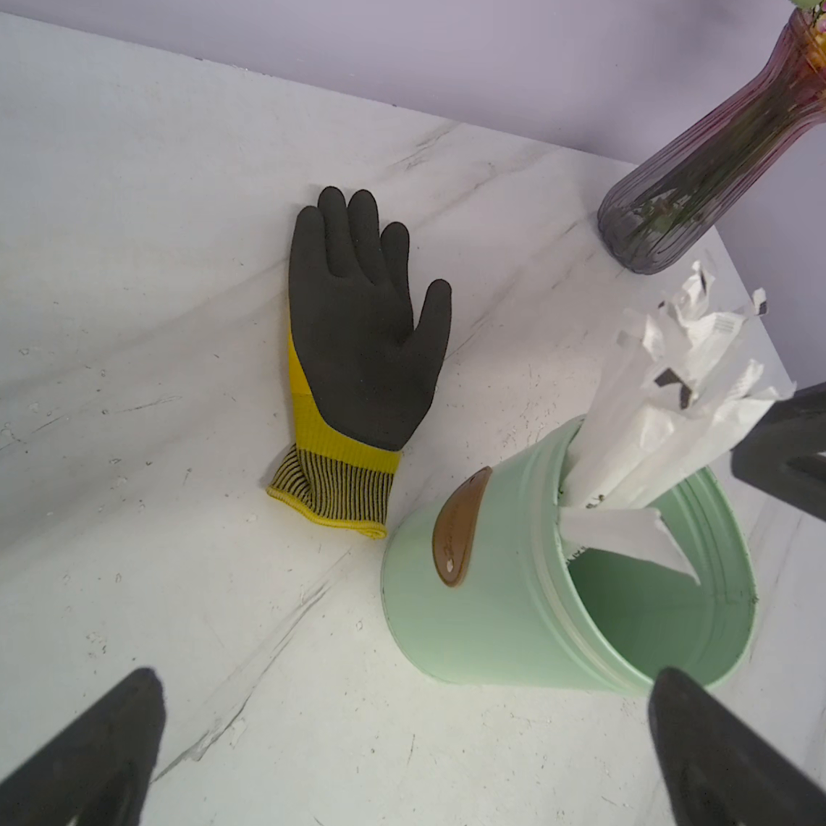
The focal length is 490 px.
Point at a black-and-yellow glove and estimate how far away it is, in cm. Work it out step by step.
Position in the image: (363, 361)
Opposite edges: (347, 527), (377, 210)
Apparent size = √((377 − 347)² + (527 − 210)²) = 318 px
Real size ≈ 22.4 cm
Distance from the camera = focal length × real size ÷ apparent size = 490 × 22.4 ÷ 318 = 34.5 cm
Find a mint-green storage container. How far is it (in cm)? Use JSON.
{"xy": [556, 635], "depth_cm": 17.6}
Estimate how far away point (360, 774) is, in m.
0.254
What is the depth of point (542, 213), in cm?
51.0
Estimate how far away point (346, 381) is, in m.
0.311
